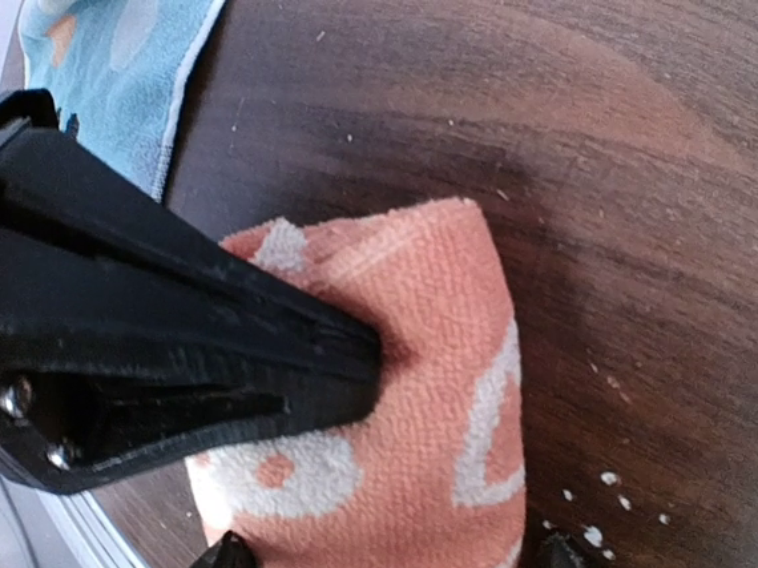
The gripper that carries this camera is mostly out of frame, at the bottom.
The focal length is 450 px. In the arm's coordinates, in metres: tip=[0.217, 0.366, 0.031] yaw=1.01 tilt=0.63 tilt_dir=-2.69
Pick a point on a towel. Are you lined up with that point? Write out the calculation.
Towel: at (382, 524)
Going straight down, the gripper lands at: (394, 558)
Offset right in the image: about 0.008 m, ignoring height (the point only appears left of the landing spot because of the viewpoint)
Offset up in the image: about 0.021 m
Image right, in the arm's axes = (cos(yaw), sin(yaw)) = (cos(1.01), sin(1.01)) = (0.532, 0.847)
Image up, in the arm's axes = (-sin(yaw), cos(yaw)) = (-0.847, 0.532)
Move = offset right * image right + offset up * image up = 0.008 * (0.532, 0.847) + 0.021 * (-0.847, 0.532) = (-0.014, 0.018) m
Goal = tip + move = (0.217, 0.366) + (-0.014, 0.018) = (0.203, 0.384) m
Length of the move = sqrt((-0.014)^2 + 0.018^2) = 0.023 m
Lined up (within 0.02 m)? 0.023 >= 0.02, so no
